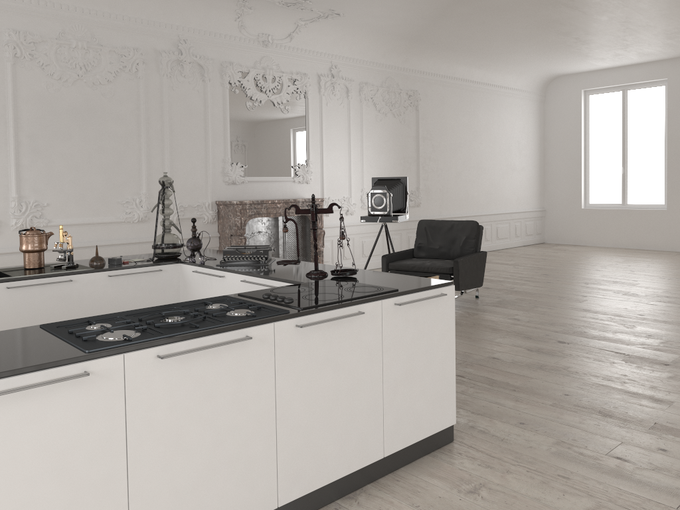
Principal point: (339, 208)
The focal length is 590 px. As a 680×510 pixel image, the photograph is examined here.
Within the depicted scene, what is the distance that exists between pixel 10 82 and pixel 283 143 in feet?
11.8

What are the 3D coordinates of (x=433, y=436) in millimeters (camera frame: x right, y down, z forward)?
(494, 1210, 3107)

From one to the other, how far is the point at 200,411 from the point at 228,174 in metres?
5.97

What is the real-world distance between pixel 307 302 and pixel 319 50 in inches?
273

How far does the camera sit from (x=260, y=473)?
2.34 m

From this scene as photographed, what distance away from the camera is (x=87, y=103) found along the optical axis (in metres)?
6.69

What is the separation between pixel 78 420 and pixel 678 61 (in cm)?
1274

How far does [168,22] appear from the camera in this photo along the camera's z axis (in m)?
7.31

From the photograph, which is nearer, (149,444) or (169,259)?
(149,444)

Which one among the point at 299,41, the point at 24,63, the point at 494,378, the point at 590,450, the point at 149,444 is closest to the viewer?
the point at 149,444

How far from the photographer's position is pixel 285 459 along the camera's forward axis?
7.97 feet

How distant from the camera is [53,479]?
1.82 meters

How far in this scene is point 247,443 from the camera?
2298mm

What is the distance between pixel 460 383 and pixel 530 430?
2.77ft

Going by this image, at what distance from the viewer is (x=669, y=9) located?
8.26 meters

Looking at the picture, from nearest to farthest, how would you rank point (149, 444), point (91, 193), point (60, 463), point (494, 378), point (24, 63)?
1. point (60, 463)
2. point (149, 444)
3. point (494, 378)
4. point (24, 63)
5. point (91, 193)

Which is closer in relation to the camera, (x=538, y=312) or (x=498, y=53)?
(x=538, y=312)

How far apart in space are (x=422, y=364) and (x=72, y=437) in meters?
1.73

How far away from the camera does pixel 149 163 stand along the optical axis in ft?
23.6

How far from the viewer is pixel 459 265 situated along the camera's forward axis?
21.1 ft

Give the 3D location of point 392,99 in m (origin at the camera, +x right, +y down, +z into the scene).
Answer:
(0.91, -1.86, 10.11)

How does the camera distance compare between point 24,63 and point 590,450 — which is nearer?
point 590,450

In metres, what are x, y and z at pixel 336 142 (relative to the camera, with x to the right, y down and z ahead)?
(-0.06, -1.04, 9.28)
